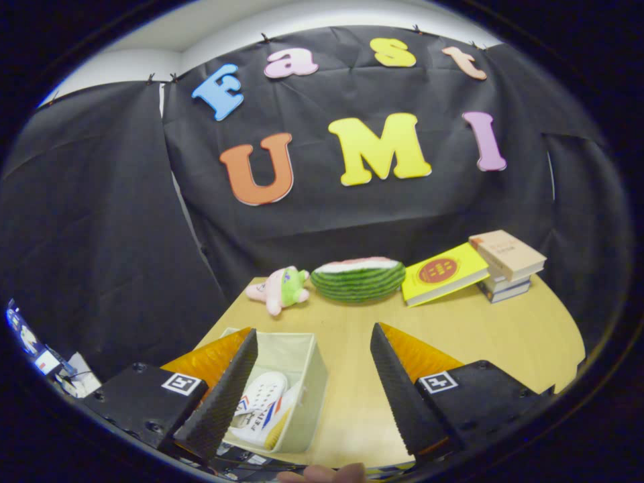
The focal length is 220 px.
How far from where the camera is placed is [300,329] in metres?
0.589

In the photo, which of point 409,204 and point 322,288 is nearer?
point 322,288

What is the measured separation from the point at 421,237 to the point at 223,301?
1093 millimetres

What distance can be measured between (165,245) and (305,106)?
912 mm

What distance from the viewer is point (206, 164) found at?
0.808 metres

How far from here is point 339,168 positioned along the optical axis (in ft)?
2.519

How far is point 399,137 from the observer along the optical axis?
0.690 metres

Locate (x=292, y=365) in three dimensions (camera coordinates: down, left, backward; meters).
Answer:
(0.294, 0.058, -0.375)

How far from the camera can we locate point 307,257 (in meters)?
0.925

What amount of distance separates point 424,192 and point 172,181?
3.658 ft

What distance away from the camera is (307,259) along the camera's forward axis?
36.48 inches

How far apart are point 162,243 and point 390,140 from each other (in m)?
1.084

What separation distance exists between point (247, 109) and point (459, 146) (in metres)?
0.869

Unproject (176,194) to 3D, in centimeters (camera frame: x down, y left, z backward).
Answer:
(-26.2, 69.6, -84.2)

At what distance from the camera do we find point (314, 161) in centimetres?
76.8

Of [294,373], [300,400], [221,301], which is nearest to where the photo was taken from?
[300,400]

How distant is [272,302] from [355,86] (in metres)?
0.963

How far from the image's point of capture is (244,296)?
0.827 metres

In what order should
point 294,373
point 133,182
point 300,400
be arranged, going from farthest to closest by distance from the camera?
1. point 133,182
2. point 294,373
3. point 300,400

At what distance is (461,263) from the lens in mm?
568

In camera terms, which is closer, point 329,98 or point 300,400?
point 300,400

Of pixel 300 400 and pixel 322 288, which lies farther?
pixel 322 288

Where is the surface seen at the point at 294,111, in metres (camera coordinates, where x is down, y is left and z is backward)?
(-0.578, 0.099, -0.687)
